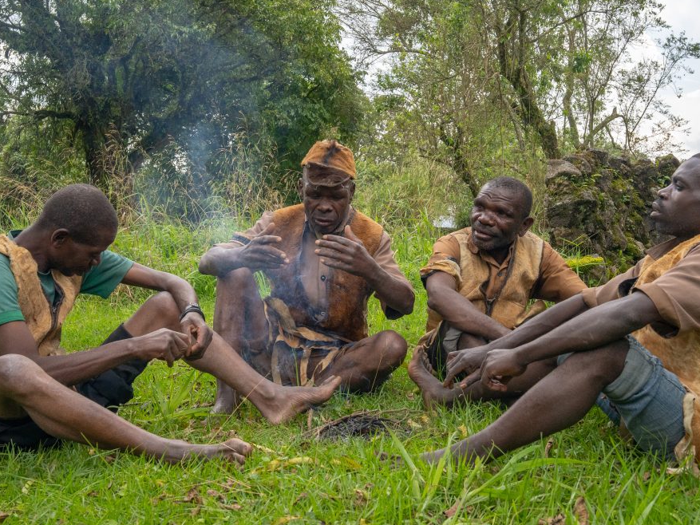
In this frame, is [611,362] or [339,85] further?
[339,85]

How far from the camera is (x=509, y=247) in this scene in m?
4.47

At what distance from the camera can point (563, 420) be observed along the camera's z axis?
9.11 feet

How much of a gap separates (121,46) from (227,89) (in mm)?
3282

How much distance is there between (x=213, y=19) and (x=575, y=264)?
17512mm

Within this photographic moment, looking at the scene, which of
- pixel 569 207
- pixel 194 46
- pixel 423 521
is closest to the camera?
pixel 423 521

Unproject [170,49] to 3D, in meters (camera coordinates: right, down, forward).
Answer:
(-4.99, -5.92, 20.05)

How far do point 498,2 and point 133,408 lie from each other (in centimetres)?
1040

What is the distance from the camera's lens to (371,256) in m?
4.31

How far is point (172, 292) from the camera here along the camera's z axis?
4234 mm

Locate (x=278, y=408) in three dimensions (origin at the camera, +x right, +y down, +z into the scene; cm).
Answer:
(-39, 81, 396)

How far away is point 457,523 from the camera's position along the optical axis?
2388 mm

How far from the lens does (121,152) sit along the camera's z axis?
10.3 meters

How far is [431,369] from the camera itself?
4531mm

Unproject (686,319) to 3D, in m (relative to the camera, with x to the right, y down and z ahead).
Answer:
(1.22, 0.21, 2.54)

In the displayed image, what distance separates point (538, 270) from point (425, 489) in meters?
2.24

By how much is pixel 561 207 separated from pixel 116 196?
568 centimetres

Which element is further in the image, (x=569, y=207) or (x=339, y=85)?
(x=339, y=85)

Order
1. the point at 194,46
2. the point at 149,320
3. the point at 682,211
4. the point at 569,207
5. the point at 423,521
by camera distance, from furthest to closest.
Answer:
the point at 194,46 > the point at 569,207 > the point at 149,320 > the point at 682,211 > the point at 423,521

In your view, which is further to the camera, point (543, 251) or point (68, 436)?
point (543, 251)

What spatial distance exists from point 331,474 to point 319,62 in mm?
20712

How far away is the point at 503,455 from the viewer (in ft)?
9.47

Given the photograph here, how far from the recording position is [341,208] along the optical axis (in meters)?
4.36
